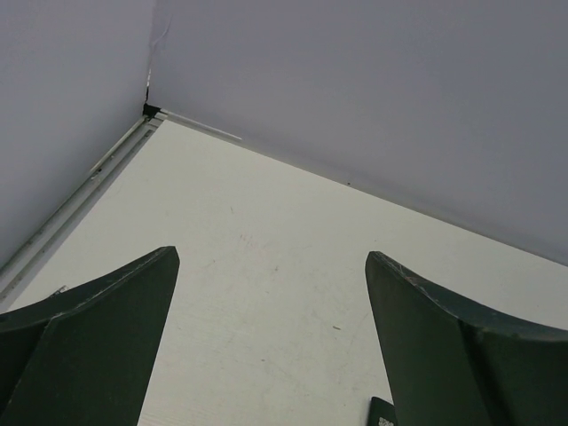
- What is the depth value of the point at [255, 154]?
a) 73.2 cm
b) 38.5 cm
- a
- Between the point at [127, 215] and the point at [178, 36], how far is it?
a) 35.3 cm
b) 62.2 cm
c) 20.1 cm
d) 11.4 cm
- a
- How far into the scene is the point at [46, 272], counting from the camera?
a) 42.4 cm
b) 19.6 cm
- a
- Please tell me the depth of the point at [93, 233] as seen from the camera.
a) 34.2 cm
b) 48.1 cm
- b
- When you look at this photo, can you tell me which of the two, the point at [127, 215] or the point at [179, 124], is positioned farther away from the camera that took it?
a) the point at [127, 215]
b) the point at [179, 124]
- b
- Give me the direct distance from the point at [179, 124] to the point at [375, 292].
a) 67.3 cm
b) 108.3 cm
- a
